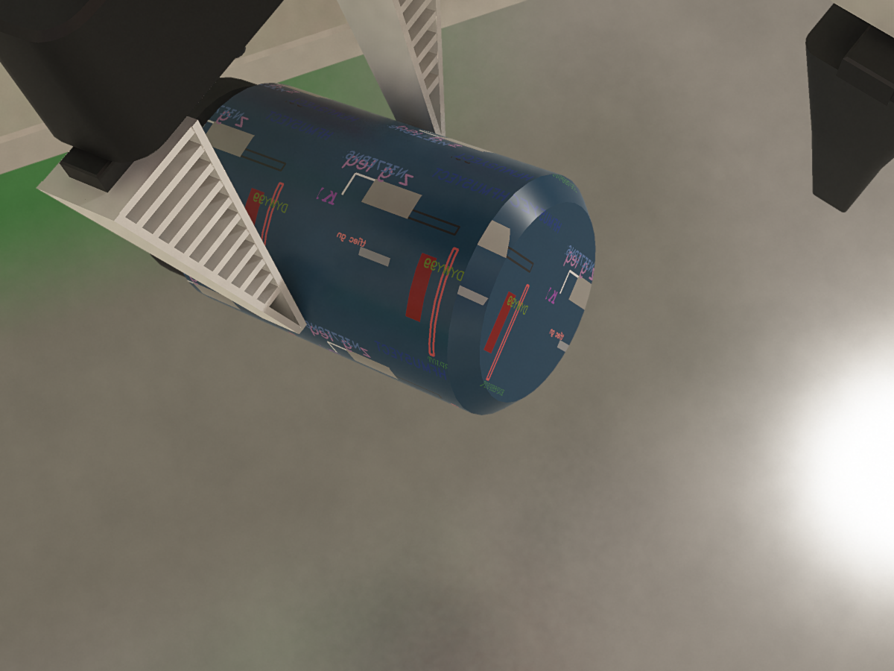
[INFO] the jar at [406, 241] vs pixel [425, 521] nearer camera: jar at [406, 241]
[INFO] distance between the jar at [406, 241] and pixel [225, 301] (cm): 8.0
[INFO] distance camera to pixel [203, 631] (cm): 123.7
[INFO] pixel [225, 301] range from camera (cm): 42.8
[INFO] depth order pixel [518, 217] vs pixel [153, 270] - farther: pixel [153, 270]
